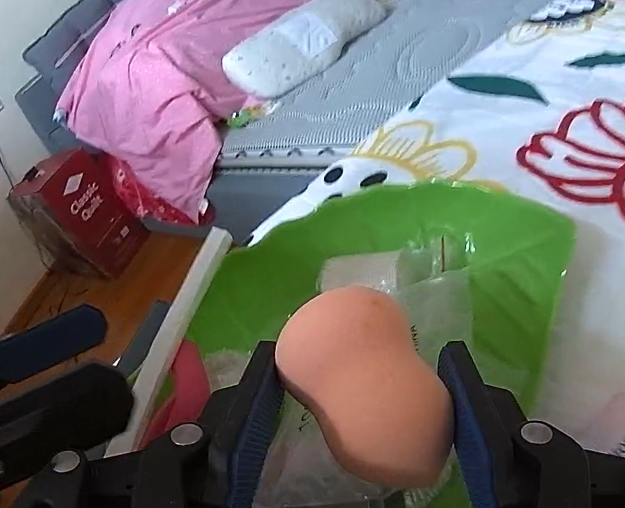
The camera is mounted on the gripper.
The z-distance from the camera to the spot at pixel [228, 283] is twenty-three centimetres.
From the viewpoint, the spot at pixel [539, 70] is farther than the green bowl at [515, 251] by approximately fourteen centimetres.
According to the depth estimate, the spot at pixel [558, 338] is seventeen centimetres from the camera.
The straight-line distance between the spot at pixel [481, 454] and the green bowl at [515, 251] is twelve centimetres.
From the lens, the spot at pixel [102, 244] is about one hundred sixty-four centimetres away.
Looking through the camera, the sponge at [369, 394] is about nine centimetres away.
